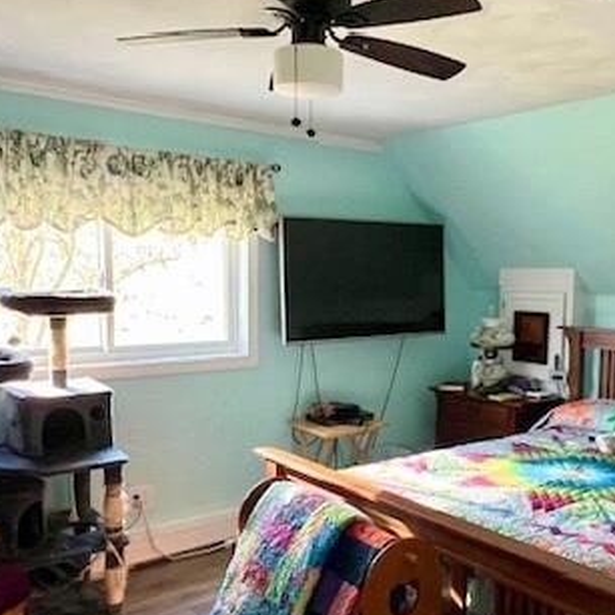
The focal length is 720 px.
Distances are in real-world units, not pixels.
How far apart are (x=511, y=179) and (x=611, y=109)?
32.3 inches

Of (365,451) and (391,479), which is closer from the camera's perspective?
(391,479)

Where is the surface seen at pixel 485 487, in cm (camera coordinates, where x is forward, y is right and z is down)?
(268, 69, 70)

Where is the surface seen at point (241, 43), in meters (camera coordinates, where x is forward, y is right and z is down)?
(2.65, -0.22, -0.93)

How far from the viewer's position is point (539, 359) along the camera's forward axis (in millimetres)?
4431

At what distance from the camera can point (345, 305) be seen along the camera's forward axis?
423cm

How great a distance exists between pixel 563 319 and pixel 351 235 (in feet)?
4.58

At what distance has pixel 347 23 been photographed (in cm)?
185

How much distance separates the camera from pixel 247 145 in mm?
3962

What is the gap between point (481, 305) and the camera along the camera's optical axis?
16.3 feet

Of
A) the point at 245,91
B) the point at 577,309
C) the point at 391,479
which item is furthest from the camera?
the point at 577,309

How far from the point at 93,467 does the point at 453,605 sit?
5.18 feet

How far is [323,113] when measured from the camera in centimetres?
379

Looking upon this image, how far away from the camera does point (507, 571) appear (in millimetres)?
1876

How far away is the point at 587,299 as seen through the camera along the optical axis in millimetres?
4248

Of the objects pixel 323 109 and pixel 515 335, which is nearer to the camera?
pixel 323 109

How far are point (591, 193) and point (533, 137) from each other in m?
0.42

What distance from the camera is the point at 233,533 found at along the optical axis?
3878 mm

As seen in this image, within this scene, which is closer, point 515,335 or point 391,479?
point 391,479

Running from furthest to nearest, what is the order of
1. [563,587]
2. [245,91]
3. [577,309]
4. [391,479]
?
[577,309]
[245,91]
[391,479]
[563,587]

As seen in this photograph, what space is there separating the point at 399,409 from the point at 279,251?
1.39 meters

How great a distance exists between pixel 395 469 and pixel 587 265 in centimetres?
194

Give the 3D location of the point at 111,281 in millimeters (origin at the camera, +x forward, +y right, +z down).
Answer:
(3701, -966, -118)
